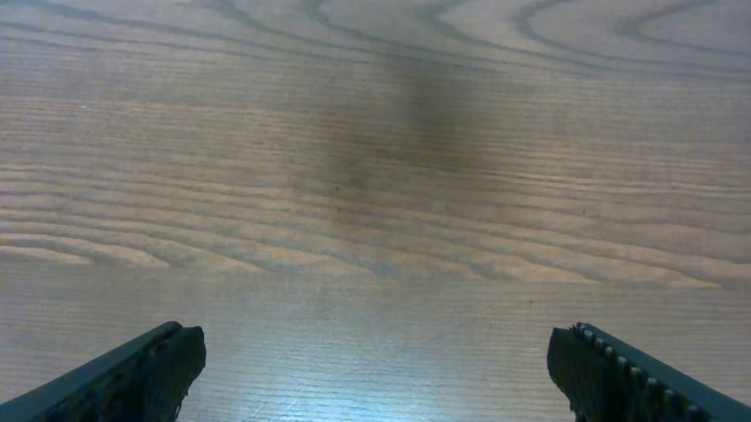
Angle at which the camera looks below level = 77 degrees
